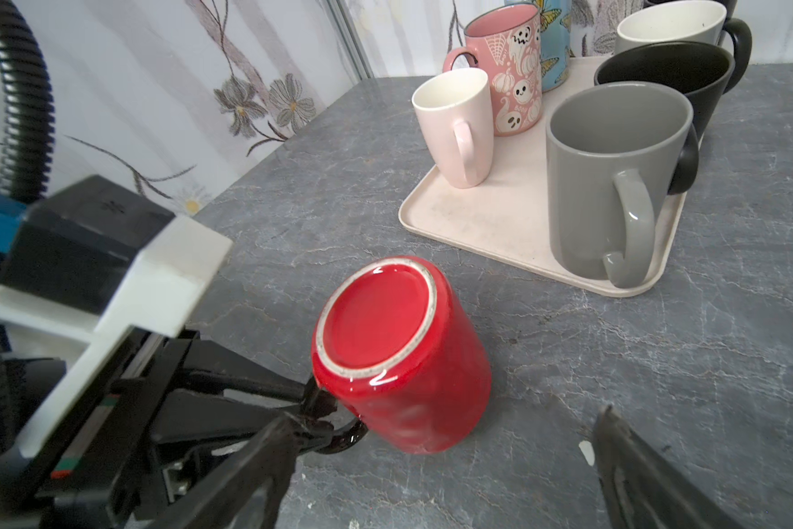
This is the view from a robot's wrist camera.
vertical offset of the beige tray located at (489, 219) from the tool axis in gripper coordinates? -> Down by 2.5 cm.
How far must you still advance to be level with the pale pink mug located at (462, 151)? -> 24.3 cm.
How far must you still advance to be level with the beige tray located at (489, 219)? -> 25.4 cm.
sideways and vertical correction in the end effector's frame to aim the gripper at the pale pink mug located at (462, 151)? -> Right by 2.3 cm and up by 4.3 cm.
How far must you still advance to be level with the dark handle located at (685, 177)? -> 14.6 cm.
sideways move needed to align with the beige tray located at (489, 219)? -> Right by 5.5 cm.
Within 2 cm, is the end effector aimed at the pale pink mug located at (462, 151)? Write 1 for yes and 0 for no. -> 0
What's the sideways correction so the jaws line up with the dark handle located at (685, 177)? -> Right by 16.7 cm.
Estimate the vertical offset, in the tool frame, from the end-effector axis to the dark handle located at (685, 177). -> Up by 4.1 cm.
